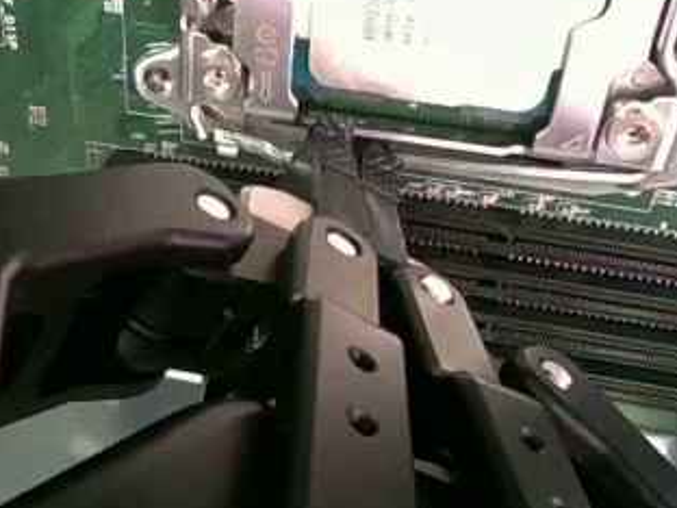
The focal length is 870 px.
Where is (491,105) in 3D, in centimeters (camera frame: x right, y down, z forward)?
(2.4, -2.4, 14.0)

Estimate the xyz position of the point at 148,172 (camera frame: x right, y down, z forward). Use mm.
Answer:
(-25, -10, 110)

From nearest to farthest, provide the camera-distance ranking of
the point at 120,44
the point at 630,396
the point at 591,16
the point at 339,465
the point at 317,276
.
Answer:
the point at 339,465, the point at 317,276, the point at 591,16, the point at 120,44, the point at 630,396

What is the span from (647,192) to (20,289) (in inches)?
4.36

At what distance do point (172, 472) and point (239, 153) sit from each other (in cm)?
9.2

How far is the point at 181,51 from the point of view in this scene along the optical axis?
0.146m

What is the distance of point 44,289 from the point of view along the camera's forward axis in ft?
0.288

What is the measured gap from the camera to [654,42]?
13.4 cm

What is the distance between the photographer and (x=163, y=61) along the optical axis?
152mm

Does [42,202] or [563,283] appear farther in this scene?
[563,283]

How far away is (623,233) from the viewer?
158 mm

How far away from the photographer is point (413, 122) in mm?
149

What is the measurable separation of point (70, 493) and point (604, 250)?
4.53 inches

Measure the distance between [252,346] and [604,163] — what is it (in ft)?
0.229

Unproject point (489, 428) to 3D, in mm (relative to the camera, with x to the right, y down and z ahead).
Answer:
(16, 19, 93)

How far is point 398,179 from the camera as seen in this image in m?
0.155

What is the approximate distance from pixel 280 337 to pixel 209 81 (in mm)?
63

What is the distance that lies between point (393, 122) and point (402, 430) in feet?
0.247

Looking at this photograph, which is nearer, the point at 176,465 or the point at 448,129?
the point at 176,465

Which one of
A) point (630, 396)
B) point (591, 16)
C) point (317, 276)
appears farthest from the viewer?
point (630, 396)

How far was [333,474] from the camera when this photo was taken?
0.073 meters

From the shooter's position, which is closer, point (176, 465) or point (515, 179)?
point (176, 465)

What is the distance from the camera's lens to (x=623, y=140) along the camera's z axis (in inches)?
5.59
